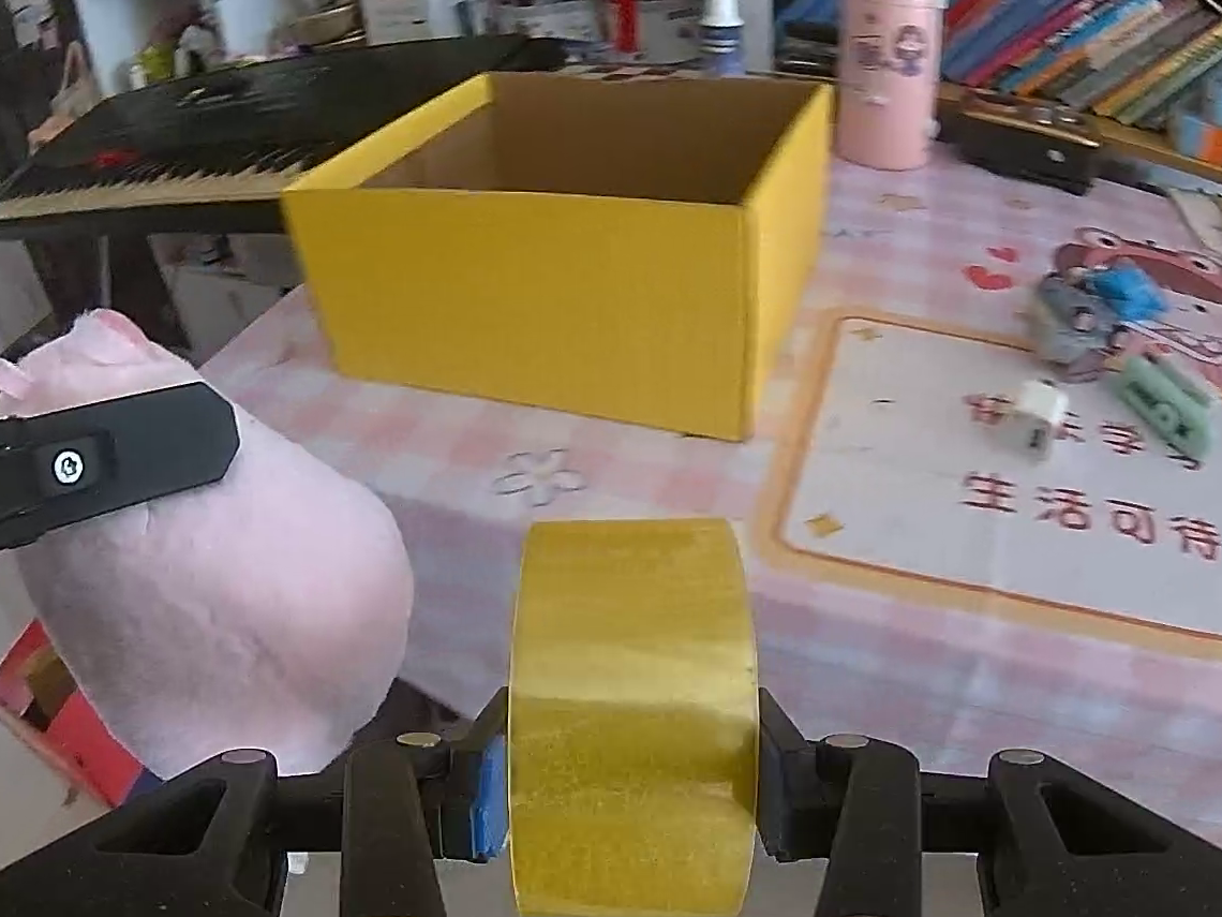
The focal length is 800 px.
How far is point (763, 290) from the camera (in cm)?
33.3
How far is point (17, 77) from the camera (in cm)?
145.6
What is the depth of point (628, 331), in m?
0.34
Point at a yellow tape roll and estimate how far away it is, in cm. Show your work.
Location: (636, 662)
Endpoints: (509, 720), (757, 720)
Apparent size = 757 - 509 = 248 px
Real size ≈ 3.5 cm
Depth = focal length · real size / apparent size = 800 · 3.5 / 248 = 11.3 cm
